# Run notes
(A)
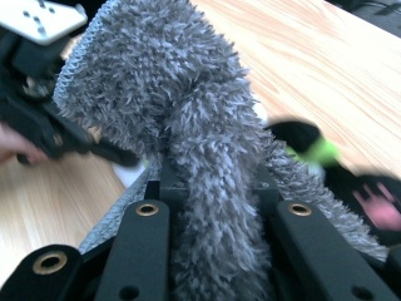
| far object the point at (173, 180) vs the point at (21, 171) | the point at (21, 171) |
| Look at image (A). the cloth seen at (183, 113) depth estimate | 0.088 metres |
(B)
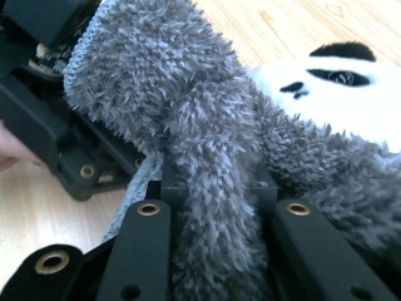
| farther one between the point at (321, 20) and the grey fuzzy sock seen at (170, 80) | the point at (321, 20) |
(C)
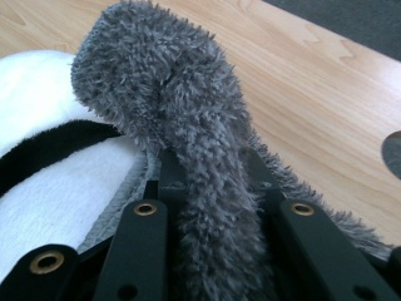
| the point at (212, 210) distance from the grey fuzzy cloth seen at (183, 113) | 0.033 metres |
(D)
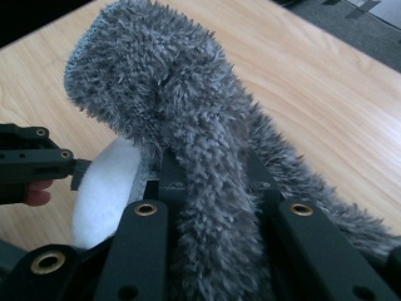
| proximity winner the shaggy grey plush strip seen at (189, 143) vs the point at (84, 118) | the shaggy grey plush strip seen at (189, 143) |
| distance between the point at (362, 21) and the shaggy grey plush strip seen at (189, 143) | 1.549 metres |
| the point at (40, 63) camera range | 0.325 metres |
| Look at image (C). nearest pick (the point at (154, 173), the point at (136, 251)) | the point at (136, 251) |
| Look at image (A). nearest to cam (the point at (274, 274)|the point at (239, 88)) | the point at (274, 274) |
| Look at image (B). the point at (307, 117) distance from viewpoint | 0.097 metres |
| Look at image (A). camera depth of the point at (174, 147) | 0.088 metres |
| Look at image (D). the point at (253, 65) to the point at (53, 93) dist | 0.233 metres |
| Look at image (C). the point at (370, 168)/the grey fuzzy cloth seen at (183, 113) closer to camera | the grey fuzzy cloth seen at (183, 113) |
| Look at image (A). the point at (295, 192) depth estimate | 0.097 metres |
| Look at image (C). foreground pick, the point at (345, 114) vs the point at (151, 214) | the point at (151, 214) |
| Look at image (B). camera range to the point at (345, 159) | 0.088 metres |
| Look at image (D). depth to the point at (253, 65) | 0.319 metres |
